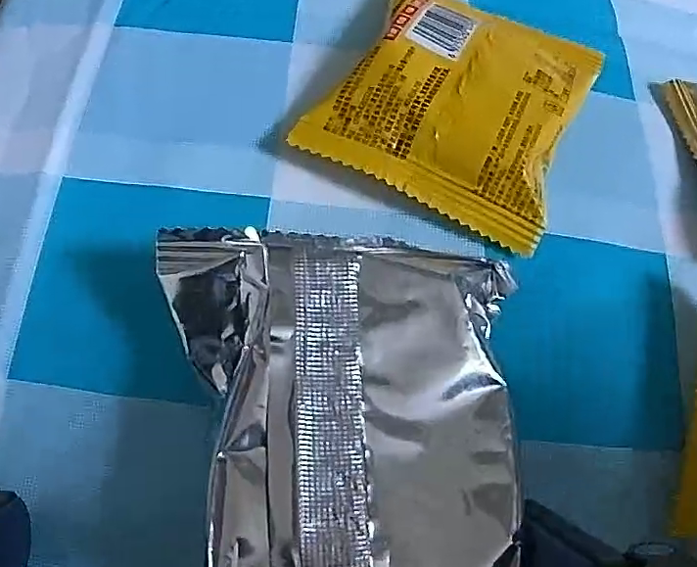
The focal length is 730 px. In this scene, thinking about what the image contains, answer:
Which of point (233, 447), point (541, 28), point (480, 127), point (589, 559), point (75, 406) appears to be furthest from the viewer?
point (541, 28)

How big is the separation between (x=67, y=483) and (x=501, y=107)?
140 millimetres

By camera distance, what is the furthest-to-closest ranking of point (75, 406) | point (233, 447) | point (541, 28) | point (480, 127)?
point (541, 28)
point (480, 127)
point (75, 406)
point (233, 447)

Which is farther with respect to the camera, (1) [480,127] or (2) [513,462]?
(1) [480,127]

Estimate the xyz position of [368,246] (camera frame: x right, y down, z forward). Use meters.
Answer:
(0.004, -0.007, 0.140)

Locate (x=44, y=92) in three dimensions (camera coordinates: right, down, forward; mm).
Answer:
(-84, -55, 188)

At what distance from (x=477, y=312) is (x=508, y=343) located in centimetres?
3.6

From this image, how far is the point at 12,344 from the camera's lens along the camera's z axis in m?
0.155

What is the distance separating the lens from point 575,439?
0.533 ft

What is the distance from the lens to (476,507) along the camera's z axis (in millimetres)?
121

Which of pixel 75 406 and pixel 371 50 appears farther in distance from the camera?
pixel 371 50

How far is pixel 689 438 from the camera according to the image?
6.11 inches

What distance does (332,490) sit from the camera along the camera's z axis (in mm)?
120

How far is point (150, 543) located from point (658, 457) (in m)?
0.120

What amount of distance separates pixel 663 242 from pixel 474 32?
8.0 centimetres

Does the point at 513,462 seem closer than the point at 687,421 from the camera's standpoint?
Yes

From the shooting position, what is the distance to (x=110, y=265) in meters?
0.167

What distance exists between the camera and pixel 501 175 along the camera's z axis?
0.178 meters

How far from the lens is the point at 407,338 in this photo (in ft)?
0.437

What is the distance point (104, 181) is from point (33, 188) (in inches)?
0.74

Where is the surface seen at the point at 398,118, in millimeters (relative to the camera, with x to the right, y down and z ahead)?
(13, -42, 182)

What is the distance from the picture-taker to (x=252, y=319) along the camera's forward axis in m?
0.131

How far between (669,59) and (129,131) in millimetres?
180
